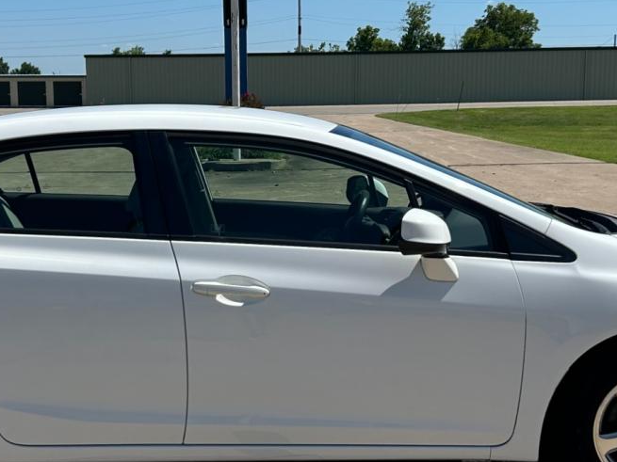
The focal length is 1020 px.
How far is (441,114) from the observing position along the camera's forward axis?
49585 millimetres

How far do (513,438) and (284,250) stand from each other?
3.73 feet

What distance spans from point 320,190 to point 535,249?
879mm

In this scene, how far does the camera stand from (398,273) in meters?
3.84

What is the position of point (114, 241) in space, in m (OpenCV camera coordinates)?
(-0.74, 0.04, 3.83)

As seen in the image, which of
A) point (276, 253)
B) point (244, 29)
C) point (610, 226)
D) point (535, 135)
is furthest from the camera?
point (535, 135)

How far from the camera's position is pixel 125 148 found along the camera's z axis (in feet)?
13.1

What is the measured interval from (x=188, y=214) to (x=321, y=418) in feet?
3.04

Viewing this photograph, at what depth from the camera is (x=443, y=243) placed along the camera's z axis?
3748mm

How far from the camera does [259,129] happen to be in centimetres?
407

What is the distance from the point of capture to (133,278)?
12.2 feet

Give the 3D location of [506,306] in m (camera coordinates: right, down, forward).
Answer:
(0.73, 0.28, 3.86)

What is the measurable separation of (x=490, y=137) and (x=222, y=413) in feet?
97.0

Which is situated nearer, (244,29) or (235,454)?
(235,454)

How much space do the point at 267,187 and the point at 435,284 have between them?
34.9 inches

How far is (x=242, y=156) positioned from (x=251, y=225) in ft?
1.02

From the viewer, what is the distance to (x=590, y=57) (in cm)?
7054

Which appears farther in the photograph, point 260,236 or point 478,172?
point 478,172

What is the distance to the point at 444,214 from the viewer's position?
13.2 ft

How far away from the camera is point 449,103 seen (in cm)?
6686

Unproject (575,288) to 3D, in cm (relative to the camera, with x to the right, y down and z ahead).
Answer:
(99, 22, 391)

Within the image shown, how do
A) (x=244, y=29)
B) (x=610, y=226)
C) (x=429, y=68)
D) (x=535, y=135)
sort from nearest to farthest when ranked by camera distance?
1. (x=610, y=226)
2. (x=244, y=29)
3. (x=535, y=135)
4. (x=429, y=68)

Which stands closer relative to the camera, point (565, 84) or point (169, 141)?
point (169, 141)
